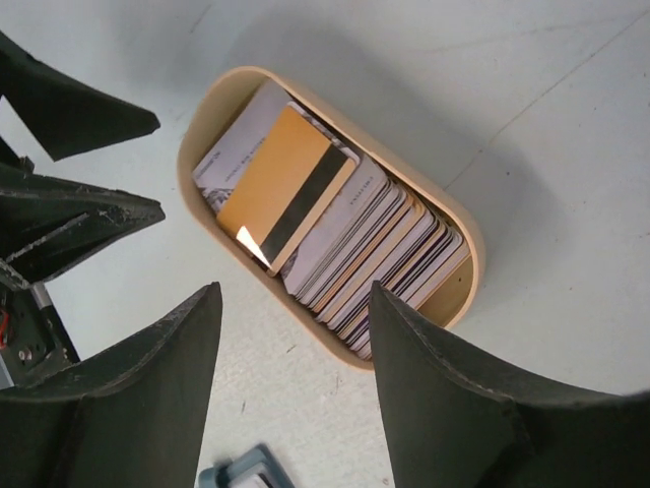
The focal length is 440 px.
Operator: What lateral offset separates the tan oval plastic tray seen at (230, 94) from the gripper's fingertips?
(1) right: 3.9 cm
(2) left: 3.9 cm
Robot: (2) left: 3.9 cm
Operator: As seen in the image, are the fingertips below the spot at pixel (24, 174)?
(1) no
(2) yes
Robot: (2) yes
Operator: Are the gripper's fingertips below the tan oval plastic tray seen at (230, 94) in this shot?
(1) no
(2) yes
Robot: (2) yes
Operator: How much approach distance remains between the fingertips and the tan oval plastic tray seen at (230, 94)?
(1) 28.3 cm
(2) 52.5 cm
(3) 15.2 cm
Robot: (3) 15.2 cm
